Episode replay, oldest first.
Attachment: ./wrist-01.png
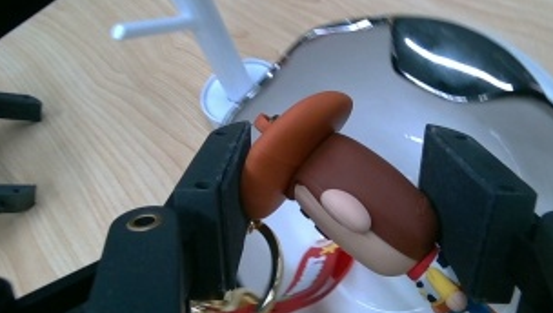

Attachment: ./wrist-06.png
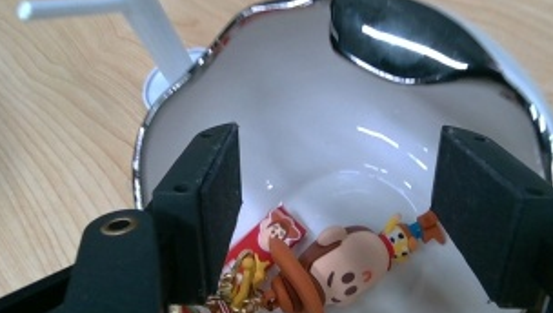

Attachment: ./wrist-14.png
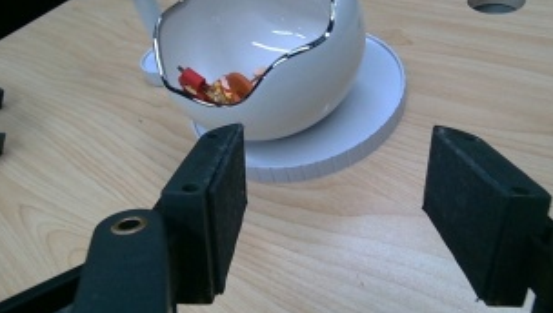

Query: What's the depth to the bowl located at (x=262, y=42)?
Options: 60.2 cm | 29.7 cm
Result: 29.7 cm
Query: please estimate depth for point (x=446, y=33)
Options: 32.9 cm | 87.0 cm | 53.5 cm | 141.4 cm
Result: 32.9 cm
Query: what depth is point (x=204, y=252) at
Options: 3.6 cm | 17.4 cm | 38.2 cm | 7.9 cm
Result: 7.9 cm
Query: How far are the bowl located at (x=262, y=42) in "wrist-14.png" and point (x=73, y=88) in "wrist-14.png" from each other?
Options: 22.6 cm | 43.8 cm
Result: 22.6 cm
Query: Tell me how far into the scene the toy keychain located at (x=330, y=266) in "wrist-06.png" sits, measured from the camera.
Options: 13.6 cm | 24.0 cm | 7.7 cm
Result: 13.6 cm
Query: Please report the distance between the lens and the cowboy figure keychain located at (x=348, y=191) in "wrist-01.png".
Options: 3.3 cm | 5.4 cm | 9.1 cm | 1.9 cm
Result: 9.1 cm
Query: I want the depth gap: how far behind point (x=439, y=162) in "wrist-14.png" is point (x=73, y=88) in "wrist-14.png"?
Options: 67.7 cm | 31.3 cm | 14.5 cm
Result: 31.3 cm
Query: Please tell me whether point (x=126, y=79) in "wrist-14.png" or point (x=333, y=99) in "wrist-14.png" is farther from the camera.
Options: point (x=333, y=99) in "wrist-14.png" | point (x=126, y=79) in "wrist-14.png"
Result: point (x=126, y=79) in "wrist-14.png"
